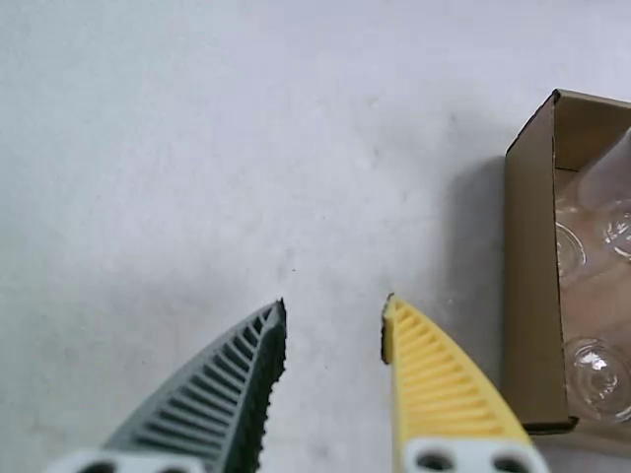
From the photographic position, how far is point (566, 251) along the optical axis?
0.236 metres

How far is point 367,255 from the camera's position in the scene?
227 mm

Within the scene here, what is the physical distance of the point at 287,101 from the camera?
0.878 ft

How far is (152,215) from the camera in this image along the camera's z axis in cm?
22.5

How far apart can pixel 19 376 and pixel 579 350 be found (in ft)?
0.824

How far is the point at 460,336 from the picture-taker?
21.4 centimetres

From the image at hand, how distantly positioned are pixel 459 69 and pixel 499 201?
0.335 ft

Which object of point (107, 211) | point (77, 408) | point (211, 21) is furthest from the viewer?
point (211, 21)

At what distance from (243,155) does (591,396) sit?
0.209 metres

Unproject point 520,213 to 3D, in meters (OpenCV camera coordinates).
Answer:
(0.102, -0.012, 0.224)

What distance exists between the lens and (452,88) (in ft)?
0.943

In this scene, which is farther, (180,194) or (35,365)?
(180,194)

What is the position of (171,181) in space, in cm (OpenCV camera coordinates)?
(-7.7, -2.9, 23.4)

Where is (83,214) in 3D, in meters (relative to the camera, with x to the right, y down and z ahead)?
(-0.116, -0.012, 0.221)

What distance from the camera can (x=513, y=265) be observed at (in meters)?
0.218

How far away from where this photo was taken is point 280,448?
0.183 m

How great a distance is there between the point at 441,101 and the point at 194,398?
0.247m

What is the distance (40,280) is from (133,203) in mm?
54

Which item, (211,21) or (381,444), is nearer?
(381,444)

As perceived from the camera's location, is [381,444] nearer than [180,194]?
Yes

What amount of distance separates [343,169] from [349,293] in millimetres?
73

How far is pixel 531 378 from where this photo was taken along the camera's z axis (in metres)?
0.177

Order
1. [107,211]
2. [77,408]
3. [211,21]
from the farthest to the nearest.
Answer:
[211,21], [107,211], [77,408]
